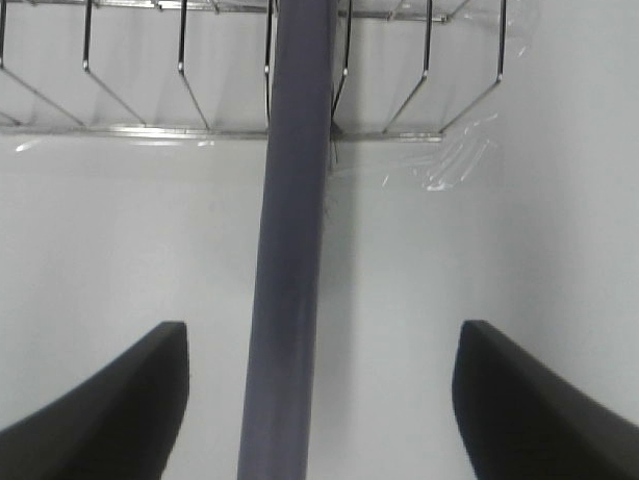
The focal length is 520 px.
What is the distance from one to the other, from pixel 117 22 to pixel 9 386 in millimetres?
228

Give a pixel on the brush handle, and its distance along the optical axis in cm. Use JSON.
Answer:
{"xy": [297, 201], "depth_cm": 24.1}

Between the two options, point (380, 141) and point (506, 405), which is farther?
point (380, 141)

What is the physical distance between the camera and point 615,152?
0.343 meters

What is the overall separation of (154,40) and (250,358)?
0.206 meters

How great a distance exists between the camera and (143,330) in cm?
32.3

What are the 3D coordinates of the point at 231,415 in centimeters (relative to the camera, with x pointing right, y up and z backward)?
(-5.4, -10.9, -32.8)

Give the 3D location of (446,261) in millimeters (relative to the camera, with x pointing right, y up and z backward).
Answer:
(82, -14, -337)

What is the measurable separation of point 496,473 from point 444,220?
24.7 cm

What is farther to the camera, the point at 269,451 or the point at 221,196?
the point at 221,196

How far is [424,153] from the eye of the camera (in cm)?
33.4

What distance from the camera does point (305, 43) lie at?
0.818 ft

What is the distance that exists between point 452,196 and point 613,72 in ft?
0.445

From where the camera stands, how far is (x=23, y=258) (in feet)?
1.035

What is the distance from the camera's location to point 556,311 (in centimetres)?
34.3

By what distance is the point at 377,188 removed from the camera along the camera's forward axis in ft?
1.090

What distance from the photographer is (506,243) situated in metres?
0.339
